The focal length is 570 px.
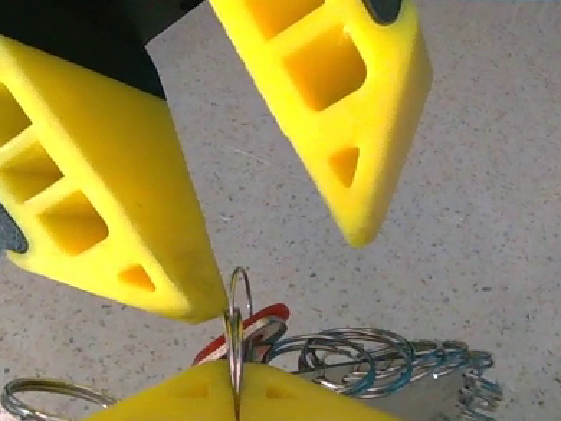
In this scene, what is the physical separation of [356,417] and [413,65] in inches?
1.97

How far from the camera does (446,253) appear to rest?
373 millimetres

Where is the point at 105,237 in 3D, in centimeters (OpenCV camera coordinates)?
(-3.1, 0.5, 9.8)

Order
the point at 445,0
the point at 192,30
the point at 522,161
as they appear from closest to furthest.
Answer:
the point at 522,161 < the point at 192,30 < the point at 445,0

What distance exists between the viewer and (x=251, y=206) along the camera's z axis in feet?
1.262

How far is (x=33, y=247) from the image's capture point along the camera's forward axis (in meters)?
0.100

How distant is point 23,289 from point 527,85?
1.480 feet

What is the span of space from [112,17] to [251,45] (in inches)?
2.60

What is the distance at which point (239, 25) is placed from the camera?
8.3 centimetres

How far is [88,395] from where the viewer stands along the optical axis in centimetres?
26.9

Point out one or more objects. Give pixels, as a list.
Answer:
- keyring [239,328]

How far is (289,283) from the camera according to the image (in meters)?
0.344

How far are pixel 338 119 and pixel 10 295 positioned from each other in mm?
292

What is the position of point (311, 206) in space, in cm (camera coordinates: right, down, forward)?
(2.0, -0.3, 39.0)

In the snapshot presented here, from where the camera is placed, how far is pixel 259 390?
82mm

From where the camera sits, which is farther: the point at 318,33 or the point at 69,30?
the point at 69,30

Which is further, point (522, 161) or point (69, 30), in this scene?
point (522, 161)

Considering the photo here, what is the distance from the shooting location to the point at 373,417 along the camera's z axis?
0.074 meters
